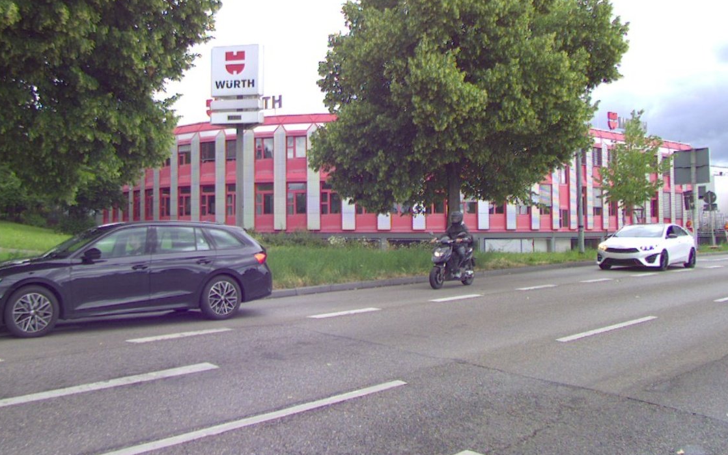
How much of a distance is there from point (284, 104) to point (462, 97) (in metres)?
27.2

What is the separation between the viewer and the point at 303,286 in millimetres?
13402

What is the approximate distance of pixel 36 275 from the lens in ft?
25.3

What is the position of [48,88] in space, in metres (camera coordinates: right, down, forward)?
(-5.59, -2.38, 10.76)

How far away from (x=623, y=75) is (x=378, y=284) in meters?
10.7

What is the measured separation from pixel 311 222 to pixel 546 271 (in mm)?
22017

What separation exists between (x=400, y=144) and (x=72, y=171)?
30.8 feet

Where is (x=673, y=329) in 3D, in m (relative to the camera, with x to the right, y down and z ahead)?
(3.96, 1.26, 9.17)

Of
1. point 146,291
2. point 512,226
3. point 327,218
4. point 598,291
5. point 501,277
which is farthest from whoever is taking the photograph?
point 512,226

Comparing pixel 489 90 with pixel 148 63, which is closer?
pixel 148 63

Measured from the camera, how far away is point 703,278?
17033 millimetres

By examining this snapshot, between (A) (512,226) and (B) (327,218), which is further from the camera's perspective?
(A) (512,226)

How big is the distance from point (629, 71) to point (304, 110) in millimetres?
23029

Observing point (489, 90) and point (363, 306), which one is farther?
point (489, 90)

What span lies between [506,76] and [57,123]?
38.6 ft

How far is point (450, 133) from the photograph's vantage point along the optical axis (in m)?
17.7

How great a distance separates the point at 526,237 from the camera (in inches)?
1712

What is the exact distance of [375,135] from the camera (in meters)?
19.6

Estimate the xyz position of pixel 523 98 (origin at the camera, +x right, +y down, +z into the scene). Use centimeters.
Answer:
(411, -327, 1771)

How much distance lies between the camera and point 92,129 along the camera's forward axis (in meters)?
10.9

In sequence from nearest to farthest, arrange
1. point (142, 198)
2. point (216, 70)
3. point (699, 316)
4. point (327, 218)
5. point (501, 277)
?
point (699, 316) < point (501, 277) < point (216, 70) < point (327, 218) < point (142, 198)

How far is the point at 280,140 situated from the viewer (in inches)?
1572

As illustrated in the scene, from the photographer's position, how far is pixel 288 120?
4006 centimetres
